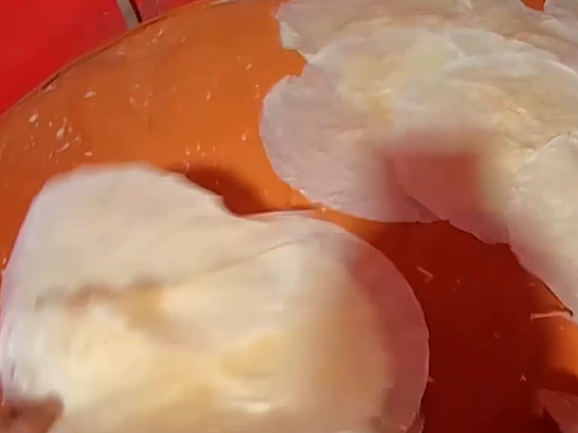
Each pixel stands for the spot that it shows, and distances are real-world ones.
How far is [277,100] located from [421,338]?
1.448ft

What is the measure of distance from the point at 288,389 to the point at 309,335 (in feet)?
0.210

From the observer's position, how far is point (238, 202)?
2.037 ft

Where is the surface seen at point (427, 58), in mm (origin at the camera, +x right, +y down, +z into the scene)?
(211, -263, 722)

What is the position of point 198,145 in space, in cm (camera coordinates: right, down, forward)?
(-14.0, -11.0, 71.2)

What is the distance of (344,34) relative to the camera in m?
0.798

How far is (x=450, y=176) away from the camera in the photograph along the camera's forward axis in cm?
60.2

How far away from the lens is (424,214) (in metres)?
0.576

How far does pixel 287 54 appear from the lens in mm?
800

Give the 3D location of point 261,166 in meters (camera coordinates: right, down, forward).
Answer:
(-0.039, -0.069, 0.659)

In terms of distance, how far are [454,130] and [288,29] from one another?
1.269 feet

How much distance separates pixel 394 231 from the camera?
57.0cm

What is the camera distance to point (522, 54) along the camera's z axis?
0.704 m

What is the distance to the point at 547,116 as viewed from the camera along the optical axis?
62.7 centimetres

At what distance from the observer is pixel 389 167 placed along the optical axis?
0.624m
